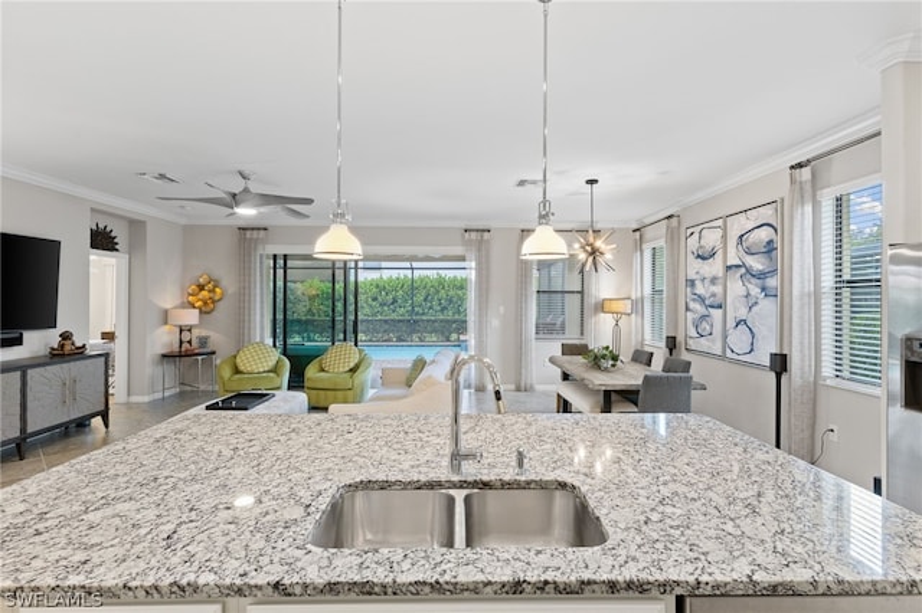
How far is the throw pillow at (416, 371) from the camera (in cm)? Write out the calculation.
Opposite edges: (424, 356), (405, 385)
Real size ≈ 40.2 cm
Size in the image = √((424 - 405)² + (385 - 356)²) = 35 px
Focal length ≈ 470 px
Depth = focal length × real size / size in the image = 470 × 40.2 / 35 = 539.8 cm
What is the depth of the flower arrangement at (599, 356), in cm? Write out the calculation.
Opposite edges: (583, 357), (620, 358)
Real size ≈ 36.0 cm
Size in the image = √((620 - 583)² + (358 - 357)²) = 37 px
Depth = focal length × real size / size in the image = 470 × 36.0 / 37 = 457.3 cm
